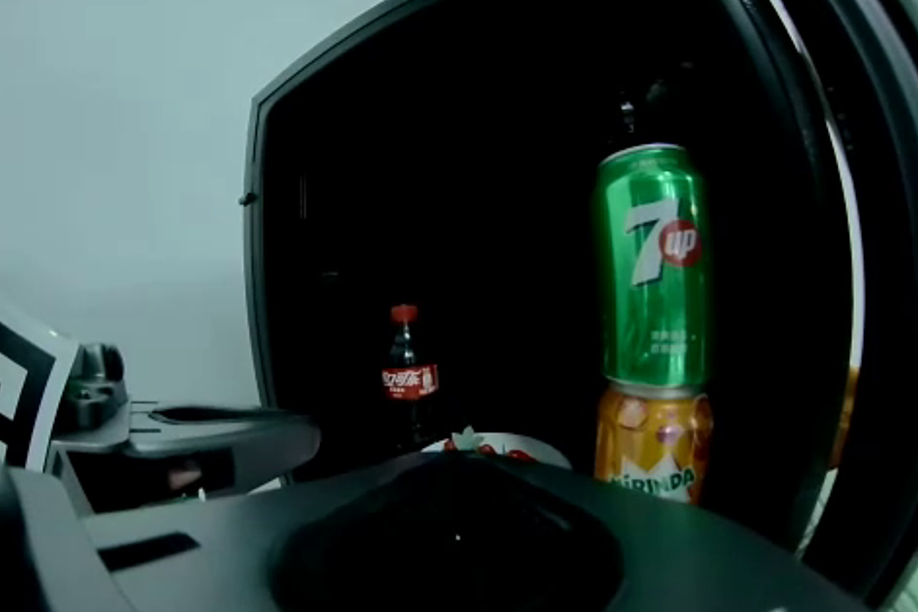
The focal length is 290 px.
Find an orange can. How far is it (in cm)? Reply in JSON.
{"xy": [651, 429], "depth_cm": 11.5}
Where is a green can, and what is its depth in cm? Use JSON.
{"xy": [651, 229], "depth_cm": 10.9}
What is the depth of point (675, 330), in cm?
10.8
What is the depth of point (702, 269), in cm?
10.4
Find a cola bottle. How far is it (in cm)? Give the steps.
Position in the image: (410, 379)
Edge pixels: (382, 378), (437, 378)
Span in pixels = 437 - 382 = 55 px
Real span ≈ 5.4 cm
Depth = focal length · real span / span in pixels = 290 · 5.4 / 55 = 28.5 cm
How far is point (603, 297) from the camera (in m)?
0.139
